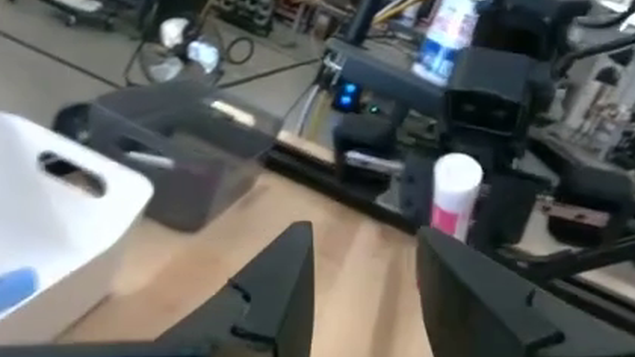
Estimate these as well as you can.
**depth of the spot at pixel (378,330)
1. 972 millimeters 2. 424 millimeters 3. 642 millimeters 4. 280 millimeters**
2.

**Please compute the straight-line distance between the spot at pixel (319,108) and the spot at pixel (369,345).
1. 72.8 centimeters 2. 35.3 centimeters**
1.

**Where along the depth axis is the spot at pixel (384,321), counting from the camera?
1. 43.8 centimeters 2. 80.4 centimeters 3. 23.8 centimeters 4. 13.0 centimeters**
1.

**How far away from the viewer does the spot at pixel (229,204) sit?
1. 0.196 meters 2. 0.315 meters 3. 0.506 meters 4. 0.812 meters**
3.

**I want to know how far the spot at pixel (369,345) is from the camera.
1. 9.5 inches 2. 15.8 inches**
2.

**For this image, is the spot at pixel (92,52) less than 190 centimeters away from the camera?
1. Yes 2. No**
2.

